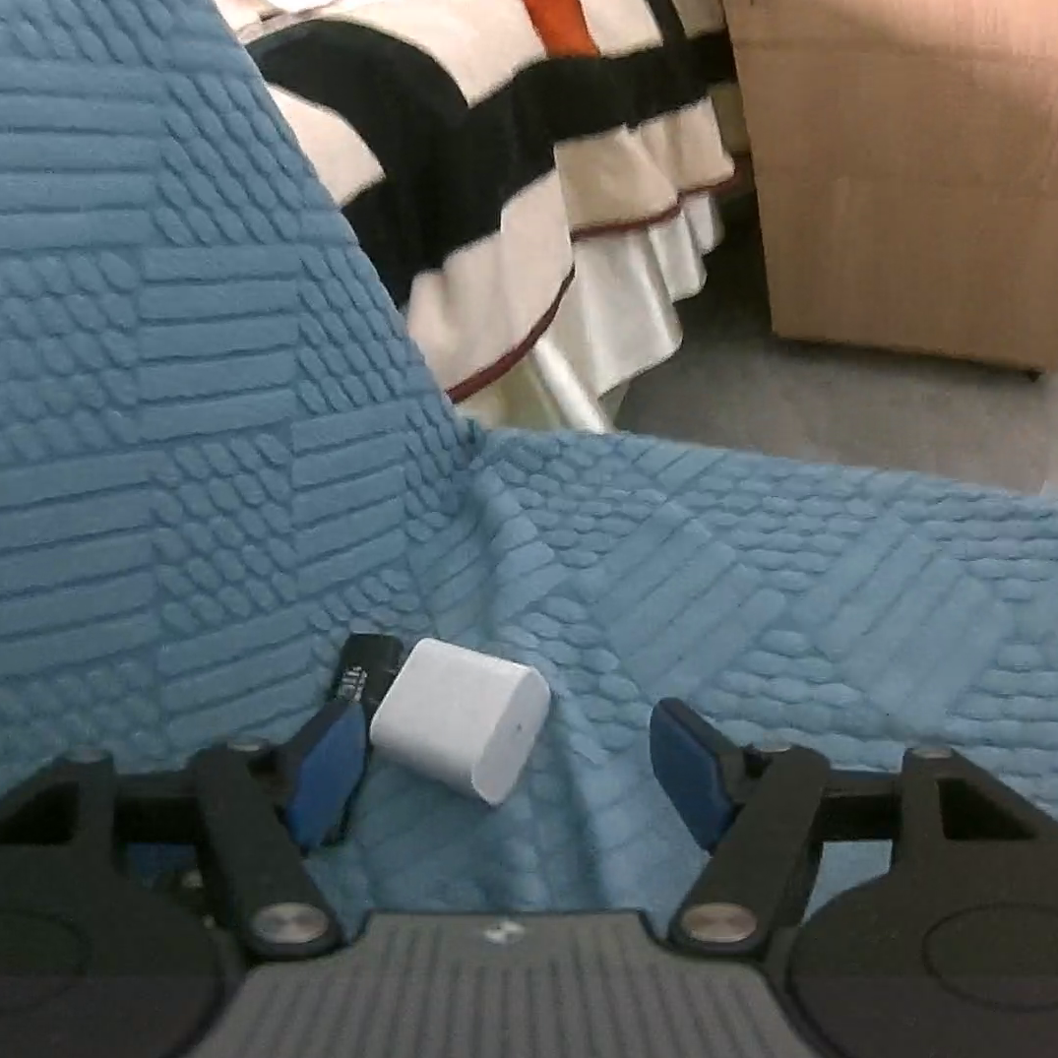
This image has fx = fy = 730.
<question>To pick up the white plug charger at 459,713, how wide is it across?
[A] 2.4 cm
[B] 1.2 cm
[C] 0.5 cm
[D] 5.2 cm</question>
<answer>[D]</answer>
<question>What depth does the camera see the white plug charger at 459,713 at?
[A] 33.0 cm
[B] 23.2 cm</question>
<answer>[B]</answer>
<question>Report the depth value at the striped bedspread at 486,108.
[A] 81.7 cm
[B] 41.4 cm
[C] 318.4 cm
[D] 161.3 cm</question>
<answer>[B]</answer>
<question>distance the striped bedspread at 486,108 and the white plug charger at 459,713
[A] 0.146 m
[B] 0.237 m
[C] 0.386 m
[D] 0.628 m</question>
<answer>[C]</answer>
